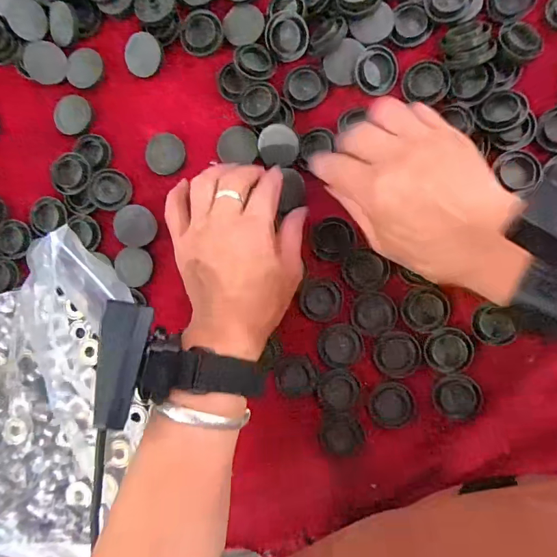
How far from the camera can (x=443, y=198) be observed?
21.7 cm

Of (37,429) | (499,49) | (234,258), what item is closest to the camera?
(234,258)

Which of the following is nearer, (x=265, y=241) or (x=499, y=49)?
(x=265, y=241)

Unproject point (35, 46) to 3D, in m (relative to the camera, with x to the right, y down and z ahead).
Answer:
(-0.204, -0.194, 0.357)

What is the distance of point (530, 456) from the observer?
28.7 cm

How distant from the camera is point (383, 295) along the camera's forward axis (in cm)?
31.6

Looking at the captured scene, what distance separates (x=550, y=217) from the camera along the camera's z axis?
0.16 meters

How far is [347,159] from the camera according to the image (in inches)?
9.86

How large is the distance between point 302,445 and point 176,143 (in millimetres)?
257

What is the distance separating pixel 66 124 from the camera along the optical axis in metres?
0.36

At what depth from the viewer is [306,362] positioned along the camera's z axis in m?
0.33

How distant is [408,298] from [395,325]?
2.2 cm

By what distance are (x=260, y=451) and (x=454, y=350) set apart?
0.16 meters

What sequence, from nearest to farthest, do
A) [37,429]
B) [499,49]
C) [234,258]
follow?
1. [234,258]
2. [499,49]
3. [37,429]

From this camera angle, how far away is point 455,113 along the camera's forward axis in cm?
30.8

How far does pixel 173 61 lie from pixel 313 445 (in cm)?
32.2

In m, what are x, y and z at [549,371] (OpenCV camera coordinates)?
(0.182, 0.063, 0.288)

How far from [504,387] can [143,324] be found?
246 mm

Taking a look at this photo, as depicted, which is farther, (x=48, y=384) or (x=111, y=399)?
(x=48, y=384)

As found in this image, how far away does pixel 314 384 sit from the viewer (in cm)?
32.7

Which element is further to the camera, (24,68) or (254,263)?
(24,68)

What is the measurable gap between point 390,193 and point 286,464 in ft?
0.73

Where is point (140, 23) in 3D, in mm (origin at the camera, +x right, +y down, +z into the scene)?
(-111, -205, 343)
